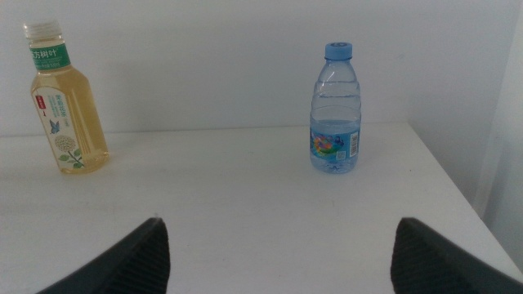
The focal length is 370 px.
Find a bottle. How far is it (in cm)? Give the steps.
Pixel: (60, 88)
Opposite edges: (41, 22), (84, 172)
Span in pixels = √((84 − 41)² + (172 − 22)²) = 156 px
True span ≈ 20.5 cm
Depth = focal length × true span / span in pixels = 370 × 20.5 / 156 = 48.6 cm
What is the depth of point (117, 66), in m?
0.617
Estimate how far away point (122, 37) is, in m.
0.594
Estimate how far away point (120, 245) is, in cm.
9.5
